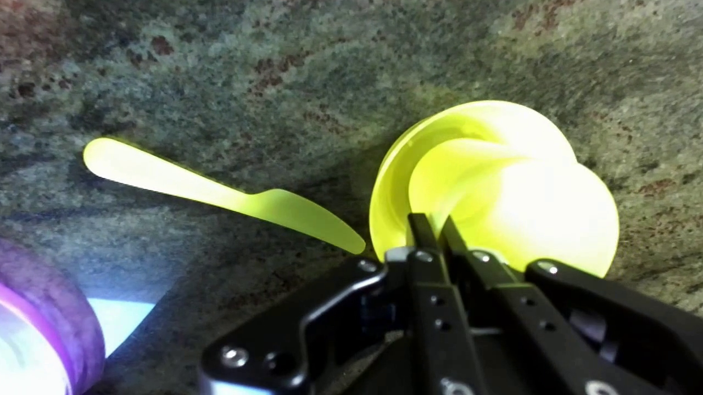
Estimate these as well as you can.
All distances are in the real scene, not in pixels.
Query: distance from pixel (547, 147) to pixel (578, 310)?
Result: 12.7 cm
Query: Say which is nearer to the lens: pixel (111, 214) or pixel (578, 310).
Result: pixel (578, 310)
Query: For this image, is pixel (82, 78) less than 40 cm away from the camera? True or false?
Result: true
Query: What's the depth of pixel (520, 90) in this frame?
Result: 25.1 cm
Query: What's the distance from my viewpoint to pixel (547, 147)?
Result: 21.5 cm
